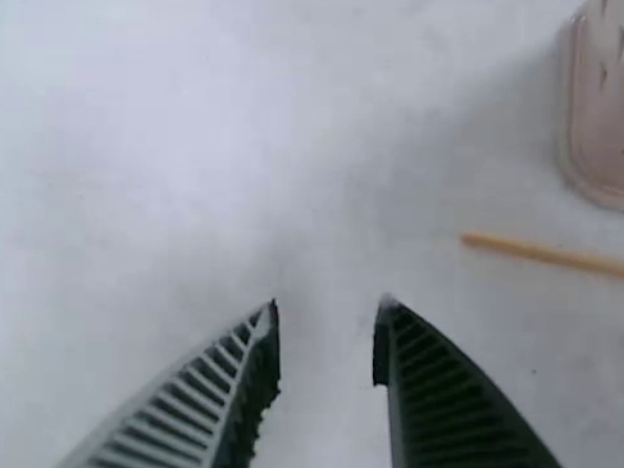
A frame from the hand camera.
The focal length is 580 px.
How far is the chopstick at pixel [593, 264] from where the picture was taken? Measure in cm. Reply in plain English.
16.7 cm, roughly.
Kindly provide the distance between point [174, 459] and the chopstick at pixel [593, 264]. Measure in cm. Reply in plain English.
About 13.0 cm, straight-line.
Could you estimate how far point [291, 154] is from the camera? Measure in cm. Reply in plain English.
Maybe 18.8 cm.
dist point [172, 136] to point [395, 200]? Measure in cm. Reply in plain English.
Looks like 7.8 cm.
How far away from the viewer does point [395, 200] sit? Measure in cm. Reply in plain English.
18.0 cm from the camera.
Which would the camera see as farther away: point [172, 136] or point [174, 459]? Reply in plain English.
It would be point [172, 136].
